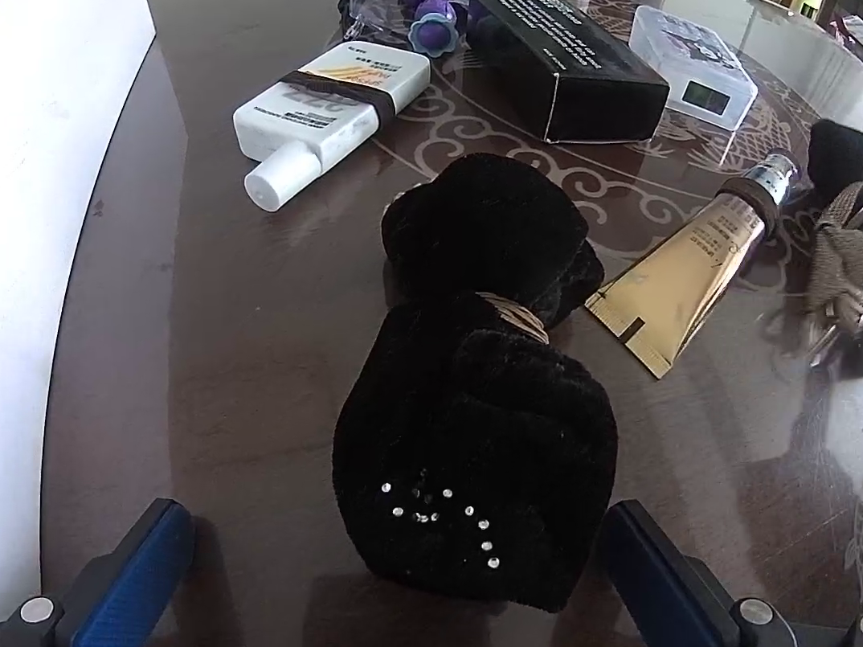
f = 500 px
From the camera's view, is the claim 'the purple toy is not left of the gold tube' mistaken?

yes

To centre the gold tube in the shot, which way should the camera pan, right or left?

right

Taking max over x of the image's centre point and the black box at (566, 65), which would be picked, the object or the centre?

the object

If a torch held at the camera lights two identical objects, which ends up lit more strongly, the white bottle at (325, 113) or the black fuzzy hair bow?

the black fuzzy hair bow

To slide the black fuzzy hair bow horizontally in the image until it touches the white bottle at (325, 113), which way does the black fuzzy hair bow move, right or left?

left

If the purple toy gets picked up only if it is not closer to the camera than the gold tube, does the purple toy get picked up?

yes

